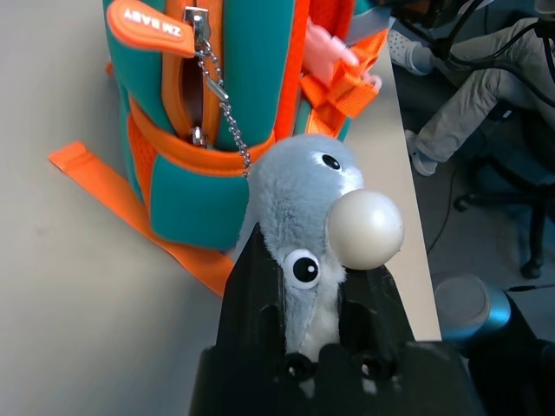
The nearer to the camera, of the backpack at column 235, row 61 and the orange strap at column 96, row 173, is the backpack.
